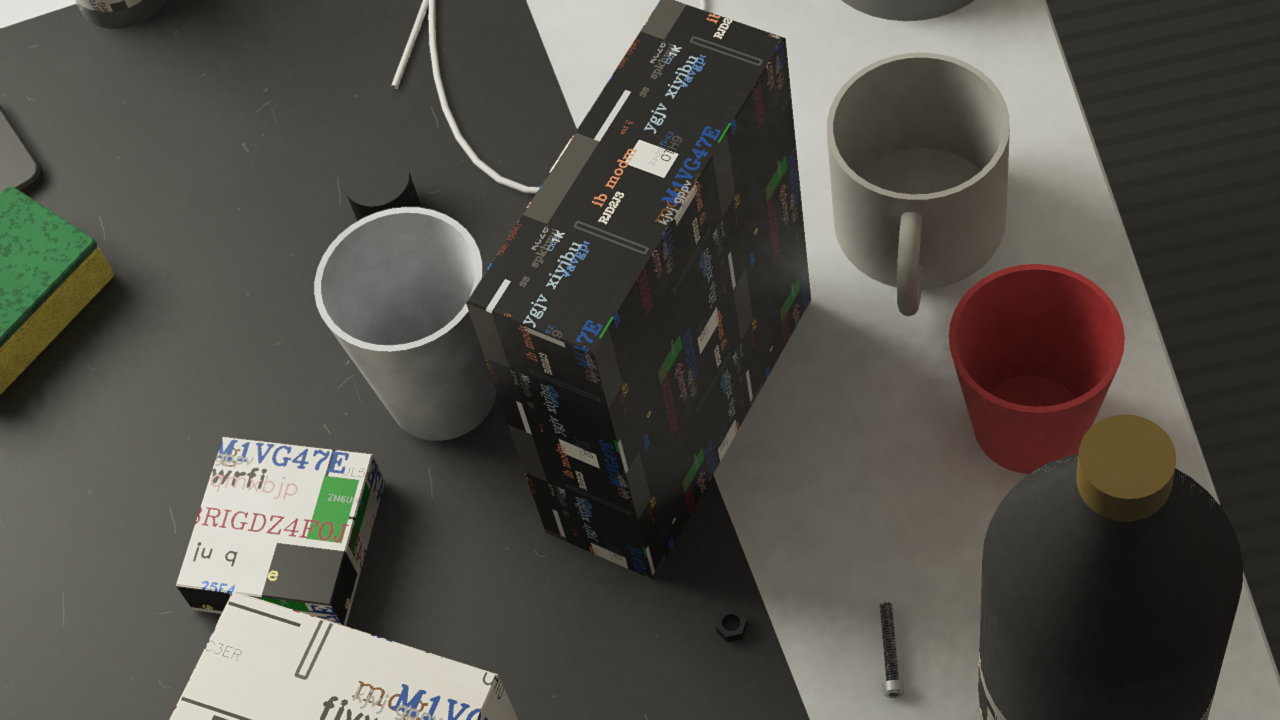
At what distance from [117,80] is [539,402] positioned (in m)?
0.426

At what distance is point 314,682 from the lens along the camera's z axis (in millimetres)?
957

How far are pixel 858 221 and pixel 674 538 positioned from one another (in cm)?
17.7

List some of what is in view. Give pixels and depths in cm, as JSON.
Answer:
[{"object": "box", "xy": [650, 285], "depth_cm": 89.6}, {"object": "mug", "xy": [918, 150], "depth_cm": 114.6}]

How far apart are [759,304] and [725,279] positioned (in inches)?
2.42

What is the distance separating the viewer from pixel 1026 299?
3.377 ft

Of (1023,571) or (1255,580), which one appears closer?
(1023,571)

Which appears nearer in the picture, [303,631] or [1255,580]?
[303,631]

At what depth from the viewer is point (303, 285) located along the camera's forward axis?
1153 millimetres

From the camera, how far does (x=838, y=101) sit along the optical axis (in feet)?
3.527

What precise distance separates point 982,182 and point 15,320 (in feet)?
1.580

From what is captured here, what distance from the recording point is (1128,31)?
6.719 feet

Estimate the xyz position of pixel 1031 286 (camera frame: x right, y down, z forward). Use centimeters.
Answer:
(17.8, -3.3, 102.2)

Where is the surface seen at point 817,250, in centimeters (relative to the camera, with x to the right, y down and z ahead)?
(8.9, -5.5, 112.7)

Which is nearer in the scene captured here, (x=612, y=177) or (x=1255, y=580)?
(x=612, y=177)

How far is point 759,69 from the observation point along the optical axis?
92.7cm

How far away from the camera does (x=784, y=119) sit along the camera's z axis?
3.190 ft

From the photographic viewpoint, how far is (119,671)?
3.455ft
